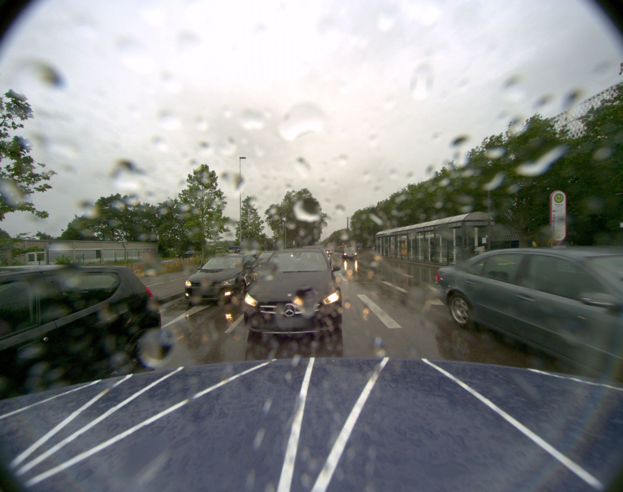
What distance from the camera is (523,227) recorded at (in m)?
34.2

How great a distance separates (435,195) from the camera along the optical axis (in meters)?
38.8

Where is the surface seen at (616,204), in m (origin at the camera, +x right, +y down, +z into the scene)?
(36.32, -5.21, 26.15)

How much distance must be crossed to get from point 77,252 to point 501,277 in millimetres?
53503

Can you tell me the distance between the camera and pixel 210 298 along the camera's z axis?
5.96m

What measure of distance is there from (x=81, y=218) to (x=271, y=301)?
79605mm

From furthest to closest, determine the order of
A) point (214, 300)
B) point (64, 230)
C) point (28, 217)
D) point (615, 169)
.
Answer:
1. point (64, 230)
2. point (615, 169)
3. point (28, 217)
4. point (214, 300)

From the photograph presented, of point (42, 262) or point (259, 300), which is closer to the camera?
point (259, 300)

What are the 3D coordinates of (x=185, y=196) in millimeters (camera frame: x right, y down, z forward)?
(-10542, -4318, 18184)

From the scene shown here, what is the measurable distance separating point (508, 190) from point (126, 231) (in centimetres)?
9177

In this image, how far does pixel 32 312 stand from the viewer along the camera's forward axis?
1891mm

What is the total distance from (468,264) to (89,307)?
5.63 m

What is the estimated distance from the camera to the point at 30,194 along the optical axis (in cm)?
753

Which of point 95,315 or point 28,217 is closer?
point 95,315

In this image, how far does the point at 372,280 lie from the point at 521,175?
3160cm

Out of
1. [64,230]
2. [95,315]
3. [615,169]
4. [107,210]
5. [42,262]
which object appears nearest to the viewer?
[95,315]

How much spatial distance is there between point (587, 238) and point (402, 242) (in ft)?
142

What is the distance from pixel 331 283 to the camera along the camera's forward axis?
4.29 meters

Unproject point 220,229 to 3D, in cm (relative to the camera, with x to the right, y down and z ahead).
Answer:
(-820, -165, 1941)

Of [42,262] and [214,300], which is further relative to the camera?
[42,262]

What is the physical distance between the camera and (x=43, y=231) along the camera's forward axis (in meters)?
61.4

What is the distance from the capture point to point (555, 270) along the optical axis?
2.68m

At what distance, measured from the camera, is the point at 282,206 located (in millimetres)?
64911
